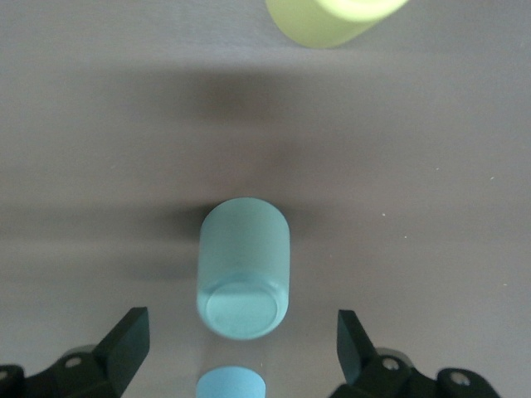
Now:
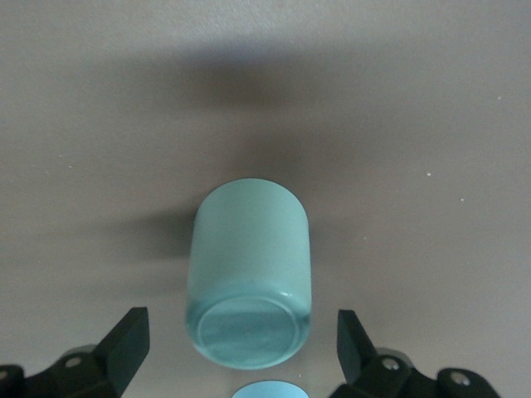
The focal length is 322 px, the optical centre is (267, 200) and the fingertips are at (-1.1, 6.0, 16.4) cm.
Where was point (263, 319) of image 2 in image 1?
[254, 301]
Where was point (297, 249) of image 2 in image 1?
[282, 254]
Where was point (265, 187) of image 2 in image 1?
[263, 205]
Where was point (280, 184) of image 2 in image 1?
[273, 203]
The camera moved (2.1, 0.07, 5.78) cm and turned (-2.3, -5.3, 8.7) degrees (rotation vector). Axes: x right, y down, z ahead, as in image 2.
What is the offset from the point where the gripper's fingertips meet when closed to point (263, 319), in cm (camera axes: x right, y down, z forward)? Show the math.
In image 1: (254, 301)
Lens distortion: small
Without the rotation = (254, 301) rotated by (2.3, 5.3, -8.7) degrees = (298, 286)
Disparity in x = 298 - 263 = 35 px
Pixels from centre = 298 - 267 = 31 px
Depth = (focal length × move right - pixels from centre × move ahead) / disparity = (322 × 2.1 - 31 × 5.78) / 35 = (676.2 - 179.18) / 35 = 497.02 / 35 = 14.2 cm
Right of the camera = (x - centre x) × depth / focal length = (263 - 267) × 14.2 / 322 = -0.2 cm
Down from the camera = (y - centre y) × depth / focal length = (319 - 200) × 14.2 / 322 = 5.2 cm
Offset = (right, down, depth) - fingertips = (-0.2, 5.2, 14.2) - (-1.1, 6.0, 16.4) = (0.9, -0.8, -2.2) cm
Between the fingers? yes
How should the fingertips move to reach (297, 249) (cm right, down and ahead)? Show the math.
In image 1: (282, 254)
Lens distortion: small
Without the rotation = (282, 254) rotated by (2.3, 5.3, -8.7) degrees = (319, 236)
Disparity in x = 319 - 297 = 22 px
Pixels from centre = 319 - 267 = 52 px
Depth = (focal length × move right - pixels from centre × move ahead) / disparity = (322 × 2.1 - 52 × 5.78) / 22 = (676.2 - 300.56) / 22 = 375.64 / 22 = 17.1 cm
Right of the camera = (x - centre x) × depth / focal length = (297 - 267) × 17.1 / 322 = 1.6 cm
Down from the camera = (y - centre y) × depth / focal length = (249 - 200) × 17.1 / 322 = 2.6 cm
Offset = (right, down, depth) - fingertips = (1.6, 2.6, 17.1) - (-1.1, 6.0, 16.4) = (2.7, -3.4, 0.7) cm
Between the fingers? no
